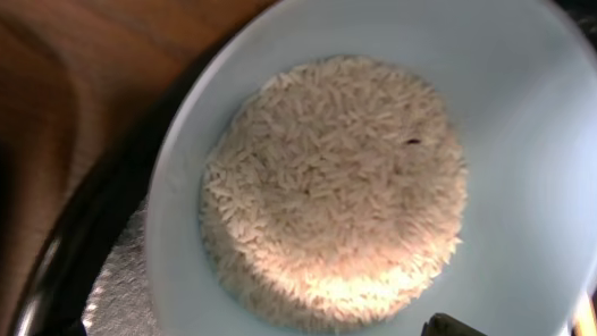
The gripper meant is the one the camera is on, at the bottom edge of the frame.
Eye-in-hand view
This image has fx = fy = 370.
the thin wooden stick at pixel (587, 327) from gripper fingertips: 0.164 meters
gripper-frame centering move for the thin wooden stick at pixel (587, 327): right: 0.148 meters, then down: 0.048 meters
